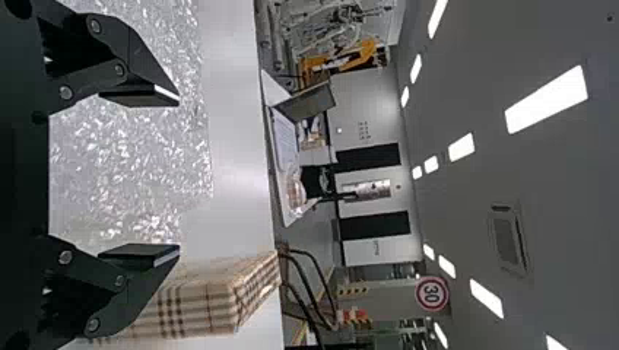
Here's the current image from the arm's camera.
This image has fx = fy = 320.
Find the distance between the spot at pixel x=161, y=235 and the camera. Use meters. Just the number.
=> 0.28
How far off is the spot at pixel x=349, y=98 from whoever took this picture in meters? Just the number.
=> 10.88
How far off is the plaid box at x=212, y=295 from whoever took this picture in meters? Just the number.
=> 0.19
